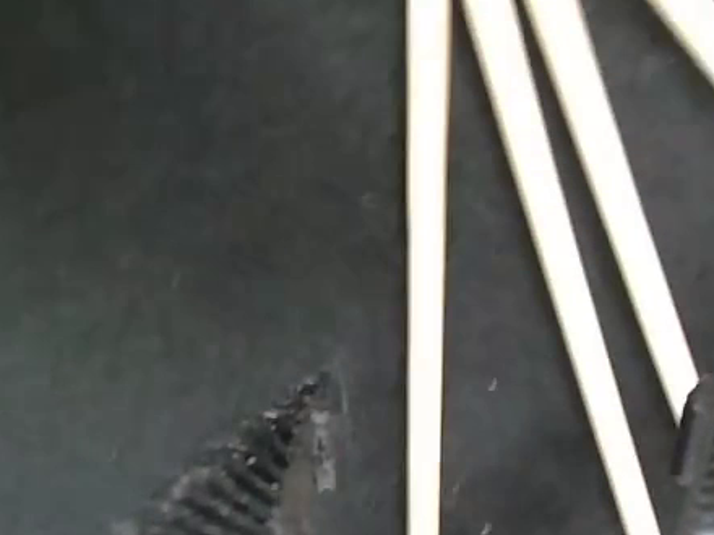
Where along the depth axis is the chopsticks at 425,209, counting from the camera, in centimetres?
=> Roughly 12.6cm.
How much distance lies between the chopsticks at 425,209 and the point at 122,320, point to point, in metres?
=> approx 0.056m
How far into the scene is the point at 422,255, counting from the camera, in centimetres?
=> Around 12.9cm.
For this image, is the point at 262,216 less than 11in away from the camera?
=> Yes.
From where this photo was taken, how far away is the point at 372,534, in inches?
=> Maybe 5.7in.
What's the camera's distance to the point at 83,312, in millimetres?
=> Around 129mm.
